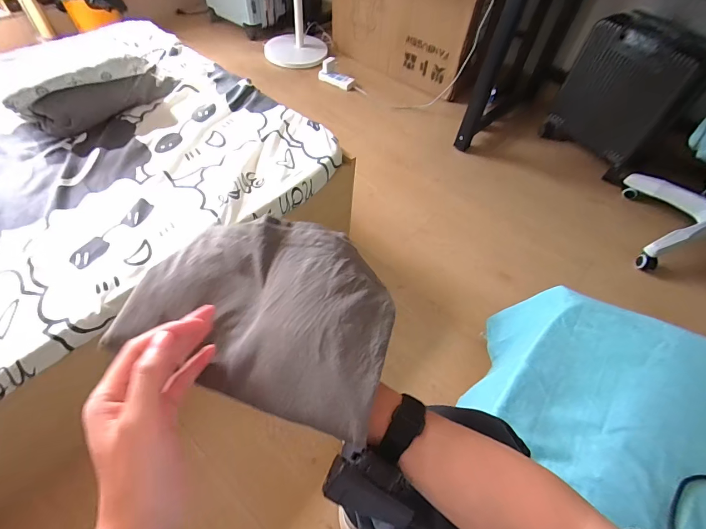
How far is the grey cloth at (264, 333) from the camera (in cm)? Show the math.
Opposite edges: (103, 333), (366, 445)
True size ≈ 27.1 cm
Apparent size = √((366 - 103)² + (445 - 333)²) = 286 px
Focal length ≈ 360 px
Depth = focal length · true size / apparent size = 360 · 27.1 / 286 = 34.1 cm
